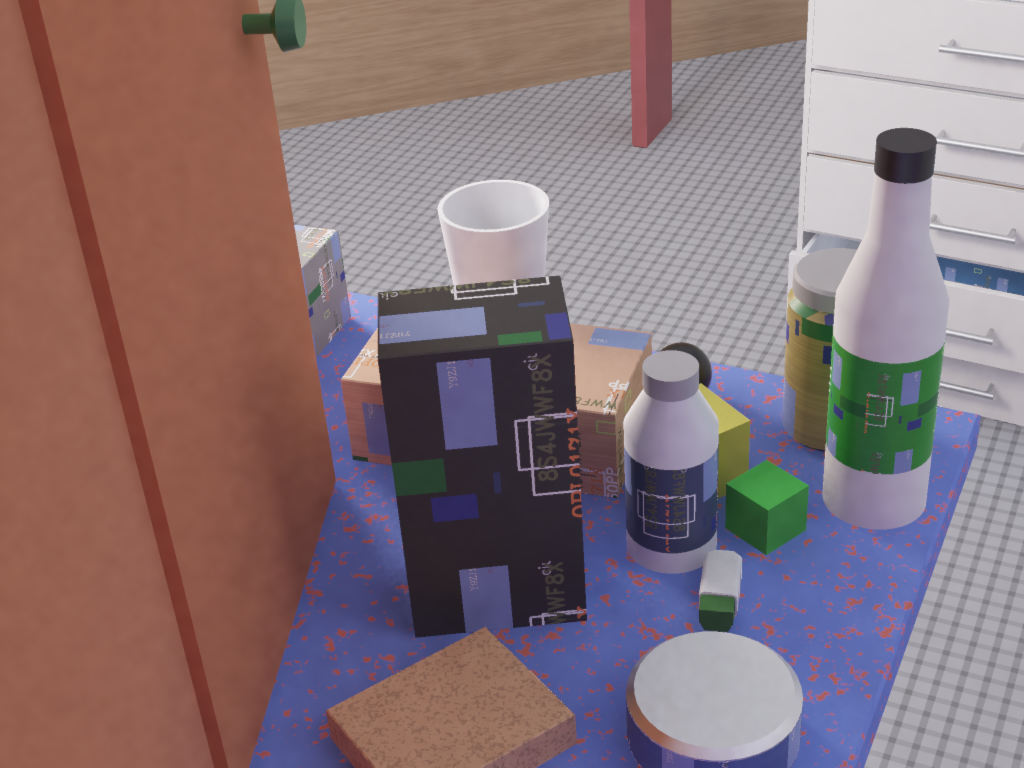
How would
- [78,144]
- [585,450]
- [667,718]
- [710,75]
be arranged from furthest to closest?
[710,75]
[585,450]
[667,718]
[78,144]

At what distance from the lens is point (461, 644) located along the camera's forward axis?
2.560ft

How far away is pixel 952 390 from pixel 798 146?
1072 mm

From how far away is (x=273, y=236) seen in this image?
0.791 metres

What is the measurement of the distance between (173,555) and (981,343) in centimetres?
188.0

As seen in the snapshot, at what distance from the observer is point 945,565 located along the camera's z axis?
2.171 m

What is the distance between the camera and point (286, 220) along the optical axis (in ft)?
2.681

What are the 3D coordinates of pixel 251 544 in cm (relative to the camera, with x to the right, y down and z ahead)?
(-13.0, 8.0, 75.0)

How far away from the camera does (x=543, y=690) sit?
75.0 cm

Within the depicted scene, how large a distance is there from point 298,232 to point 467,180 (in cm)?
226.2

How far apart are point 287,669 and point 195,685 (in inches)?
4.98

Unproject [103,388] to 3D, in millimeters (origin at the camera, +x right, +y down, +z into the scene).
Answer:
(-154, 2, 566)

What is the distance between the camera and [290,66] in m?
3.503

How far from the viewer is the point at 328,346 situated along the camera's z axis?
107.0cm

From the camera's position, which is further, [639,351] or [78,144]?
[639,351]

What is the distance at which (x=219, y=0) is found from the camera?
69.9cm

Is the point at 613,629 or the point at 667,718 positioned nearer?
the point at 667,718
